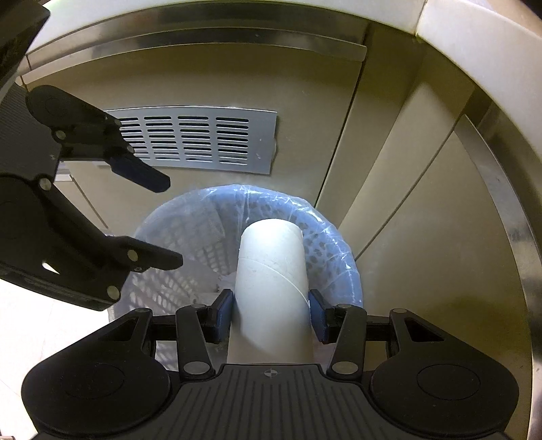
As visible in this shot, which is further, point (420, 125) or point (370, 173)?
point (370, 173)

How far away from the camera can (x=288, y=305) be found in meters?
0.125

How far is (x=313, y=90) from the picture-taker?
0.582 ft

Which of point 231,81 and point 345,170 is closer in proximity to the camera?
point 231,81

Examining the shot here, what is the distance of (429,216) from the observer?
5.43 inches

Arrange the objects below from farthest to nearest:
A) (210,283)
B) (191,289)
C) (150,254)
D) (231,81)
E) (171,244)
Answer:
(210,283) → (191,289) → (171,244) → (231,81) → (150,254)

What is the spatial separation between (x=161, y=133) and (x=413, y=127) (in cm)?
22.8

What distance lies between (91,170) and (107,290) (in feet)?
0.851

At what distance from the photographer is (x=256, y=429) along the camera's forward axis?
0.036 meters

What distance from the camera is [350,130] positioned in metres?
0.205

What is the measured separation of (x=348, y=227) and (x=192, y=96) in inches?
8.90

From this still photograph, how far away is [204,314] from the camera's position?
10.3cm

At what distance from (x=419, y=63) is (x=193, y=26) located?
17.1cm

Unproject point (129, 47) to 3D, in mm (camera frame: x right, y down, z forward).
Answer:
(-113, -151, 141)

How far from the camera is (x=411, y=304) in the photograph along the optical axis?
14.6 centimetres

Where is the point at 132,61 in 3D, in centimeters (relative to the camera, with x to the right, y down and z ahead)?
(-11.5, -14.5, 15.4)

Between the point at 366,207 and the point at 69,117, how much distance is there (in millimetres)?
269

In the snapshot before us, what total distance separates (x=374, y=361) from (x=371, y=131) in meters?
0.197

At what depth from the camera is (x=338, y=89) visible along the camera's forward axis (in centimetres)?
17.3

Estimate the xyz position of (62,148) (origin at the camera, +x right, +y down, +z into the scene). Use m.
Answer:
(-0.121, -0.050, 0.106)

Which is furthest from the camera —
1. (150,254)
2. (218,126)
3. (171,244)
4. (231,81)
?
(171,244)

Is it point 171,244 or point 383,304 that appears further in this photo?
point 171,244

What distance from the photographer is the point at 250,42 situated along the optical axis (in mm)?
146
